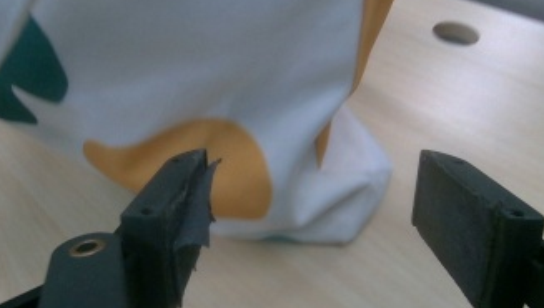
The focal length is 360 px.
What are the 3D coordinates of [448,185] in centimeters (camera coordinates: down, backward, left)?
(0.8, -8.6, -4.2)

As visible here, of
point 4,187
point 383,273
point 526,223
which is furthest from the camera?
point 4,187

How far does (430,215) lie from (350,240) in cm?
14.3

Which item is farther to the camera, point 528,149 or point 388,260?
point 528,149

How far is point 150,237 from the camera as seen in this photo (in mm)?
70

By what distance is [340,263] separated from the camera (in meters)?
0.224

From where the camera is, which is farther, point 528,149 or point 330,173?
point 528,149

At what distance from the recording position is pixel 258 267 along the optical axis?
0.736ft

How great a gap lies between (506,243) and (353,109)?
0.820ft

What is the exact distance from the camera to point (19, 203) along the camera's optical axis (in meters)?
0.261

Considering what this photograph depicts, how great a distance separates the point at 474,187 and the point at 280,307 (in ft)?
0.519

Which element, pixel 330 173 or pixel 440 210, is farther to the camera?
pixel 330 173

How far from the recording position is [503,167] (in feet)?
0.874

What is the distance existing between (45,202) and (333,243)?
0.671 feet

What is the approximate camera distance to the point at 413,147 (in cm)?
28.2

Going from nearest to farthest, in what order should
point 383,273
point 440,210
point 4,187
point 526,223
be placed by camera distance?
point 526,223
point 440,210
point 383,273
point 4,187

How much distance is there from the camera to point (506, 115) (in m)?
0.300

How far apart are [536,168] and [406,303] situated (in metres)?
0.153

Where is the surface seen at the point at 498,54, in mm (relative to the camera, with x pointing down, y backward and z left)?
(-101, -355, -228)

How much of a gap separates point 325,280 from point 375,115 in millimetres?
150

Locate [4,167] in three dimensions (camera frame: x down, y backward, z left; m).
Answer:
(0.010, -0.284, 0.208)

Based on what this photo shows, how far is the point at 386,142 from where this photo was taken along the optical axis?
0.286 metres

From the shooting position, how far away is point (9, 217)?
0.254m
